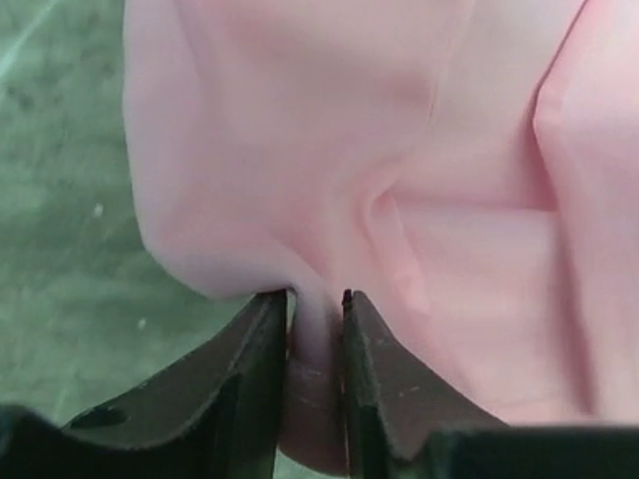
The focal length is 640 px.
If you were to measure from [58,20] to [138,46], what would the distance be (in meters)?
0.021

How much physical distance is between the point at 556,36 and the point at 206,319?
0.520ft

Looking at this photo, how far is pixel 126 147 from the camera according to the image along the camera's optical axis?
0.625ft

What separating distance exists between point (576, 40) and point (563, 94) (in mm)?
19

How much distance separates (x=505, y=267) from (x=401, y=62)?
0.088m

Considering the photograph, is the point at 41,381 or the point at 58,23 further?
the point at 41,381

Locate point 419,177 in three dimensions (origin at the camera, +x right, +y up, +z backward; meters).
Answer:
(0.035, 0.022, -0.225)

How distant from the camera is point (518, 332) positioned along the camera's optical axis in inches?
9.93

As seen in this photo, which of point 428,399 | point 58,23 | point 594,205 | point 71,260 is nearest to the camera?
point 428,399

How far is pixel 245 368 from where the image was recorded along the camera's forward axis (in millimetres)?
95

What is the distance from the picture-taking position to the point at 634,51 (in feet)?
0.761

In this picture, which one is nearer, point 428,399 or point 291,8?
point 428,399

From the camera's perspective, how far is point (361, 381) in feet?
0.305

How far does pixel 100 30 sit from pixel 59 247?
6.7 centimetres

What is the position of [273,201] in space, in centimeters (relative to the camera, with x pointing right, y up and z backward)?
(-1.4, 1.2, -19.8)

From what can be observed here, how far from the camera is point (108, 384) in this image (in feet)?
0.739

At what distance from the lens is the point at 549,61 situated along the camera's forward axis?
0.224 metres

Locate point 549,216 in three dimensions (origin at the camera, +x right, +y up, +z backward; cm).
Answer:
(8.7, 0.9, -23.7)

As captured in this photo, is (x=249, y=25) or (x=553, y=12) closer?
(x=249, y=25)

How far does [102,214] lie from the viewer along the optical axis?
0.197 metres

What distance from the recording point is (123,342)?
0.721 ft

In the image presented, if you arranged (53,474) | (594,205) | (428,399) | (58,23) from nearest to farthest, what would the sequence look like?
(53,474)
(428,399)
(58,23)
(594,205)

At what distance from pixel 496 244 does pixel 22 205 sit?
161 millimetres
